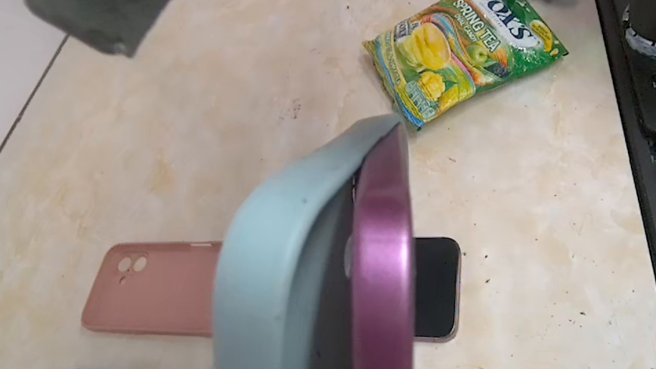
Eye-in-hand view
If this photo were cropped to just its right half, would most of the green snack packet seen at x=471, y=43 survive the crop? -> yes
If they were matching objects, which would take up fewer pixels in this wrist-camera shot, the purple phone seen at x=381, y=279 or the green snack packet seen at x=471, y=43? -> the green snack packet
